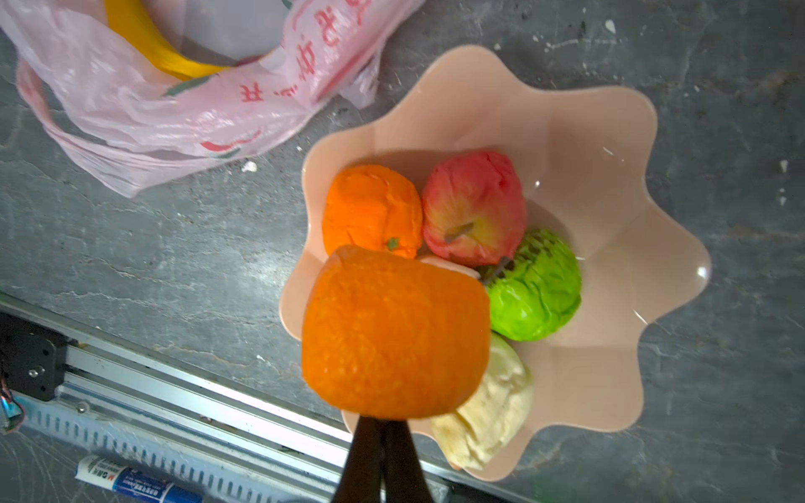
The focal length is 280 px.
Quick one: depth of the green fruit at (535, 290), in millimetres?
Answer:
Estimated at 170 millimetres.
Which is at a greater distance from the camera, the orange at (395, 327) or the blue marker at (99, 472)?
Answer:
Looks like the blue marker.
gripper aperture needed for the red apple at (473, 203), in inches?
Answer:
Close to 2.2 inches.
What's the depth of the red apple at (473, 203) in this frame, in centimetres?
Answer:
About 15.2 centimetres from the camera.
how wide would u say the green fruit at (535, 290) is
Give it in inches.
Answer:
2.0 inches, roughly.
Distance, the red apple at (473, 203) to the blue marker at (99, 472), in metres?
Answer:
It's about 0.435 metres.
